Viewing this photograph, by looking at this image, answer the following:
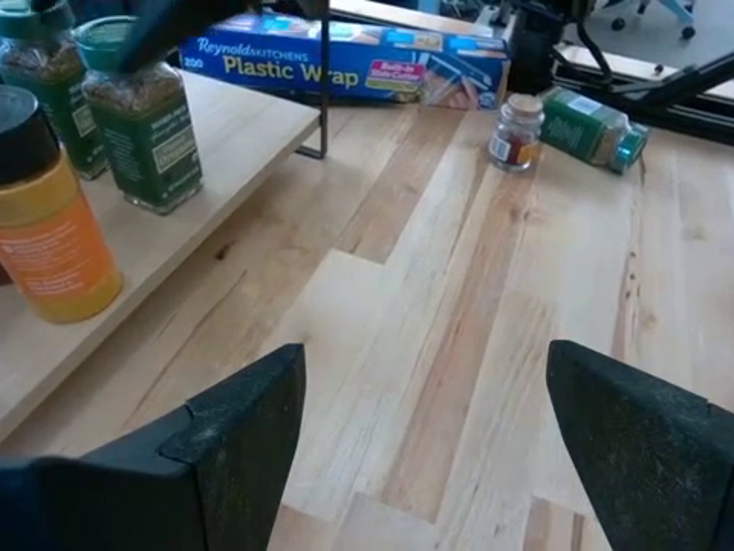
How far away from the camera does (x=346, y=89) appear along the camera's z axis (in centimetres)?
52.9

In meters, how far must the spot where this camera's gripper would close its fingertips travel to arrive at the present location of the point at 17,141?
0.188

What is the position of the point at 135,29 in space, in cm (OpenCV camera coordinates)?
(-11.4, -12.0, 24.3)

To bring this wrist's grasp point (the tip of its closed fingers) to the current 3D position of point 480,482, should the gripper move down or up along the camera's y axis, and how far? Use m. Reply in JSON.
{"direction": "down", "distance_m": 0.092}

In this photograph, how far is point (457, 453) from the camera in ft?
0.900

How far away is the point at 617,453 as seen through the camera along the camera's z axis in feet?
0.260

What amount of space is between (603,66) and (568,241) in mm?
284

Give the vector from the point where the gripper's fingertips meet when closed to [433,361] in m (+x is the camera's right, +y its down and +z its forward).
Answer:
(0.030, 0.035, 0.206)

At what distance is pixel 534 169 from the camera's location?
46.8cm

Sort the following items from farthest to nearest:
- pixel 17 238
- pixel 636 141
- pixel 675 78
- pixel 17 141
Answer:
1. pixel 675 78
2. pixel 636 141
3. pixel 17 238
4. pixel 17 141

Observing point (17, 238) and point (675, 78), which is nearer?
point (17, 238)

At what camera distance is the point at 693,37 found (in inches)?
106.67

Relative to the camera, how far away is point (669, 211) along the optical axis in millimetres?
437

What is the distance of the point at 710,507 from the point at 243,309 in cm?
30.2

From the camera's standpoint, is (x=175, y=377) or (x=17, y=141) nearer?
(x=17, y=141)

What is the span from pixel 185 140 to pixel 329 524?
23.7cm

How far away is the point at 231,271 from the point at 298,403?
10.68 inches

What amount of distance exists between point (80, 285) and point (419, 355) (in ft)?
0.644

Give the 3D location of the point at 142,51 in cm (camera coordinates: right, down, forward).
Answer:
(-11.1, -11.1, 24.6)

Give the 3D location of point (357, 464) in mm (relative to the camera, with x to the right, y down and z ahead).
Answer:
(-5, 102, 267)

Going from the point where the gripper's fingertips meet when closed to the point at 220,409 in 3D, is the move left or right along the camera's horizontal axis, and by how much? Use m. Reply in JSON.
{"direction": "left", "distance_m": 0.034}

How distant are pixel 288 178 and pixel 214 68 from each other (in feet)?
0.627

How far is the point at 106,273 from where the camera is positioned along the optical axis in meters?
0.267

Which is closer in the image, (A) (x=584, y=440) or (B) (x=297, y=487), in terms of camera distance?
(A) (x=584, y=440)

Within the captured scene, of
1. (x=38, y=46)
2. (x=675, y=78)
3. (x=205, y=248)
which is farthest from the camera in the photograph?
(x=675, y=78)

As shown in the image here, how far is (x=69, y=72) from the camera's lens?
0.299 metres

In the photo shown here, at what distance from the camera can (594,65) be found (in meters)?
0.590
